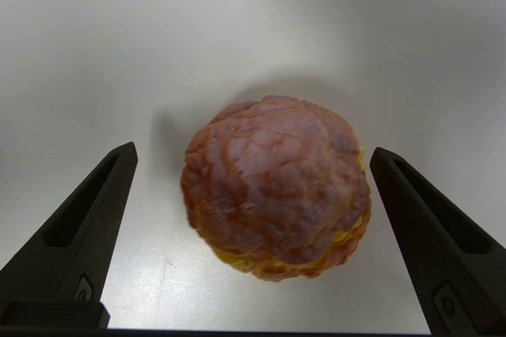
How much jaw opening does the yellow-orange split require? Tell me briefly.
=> The yellow-orange split: about 2.5 inches.
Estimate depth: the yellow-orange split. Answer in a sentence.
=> That's 3.7 inches.
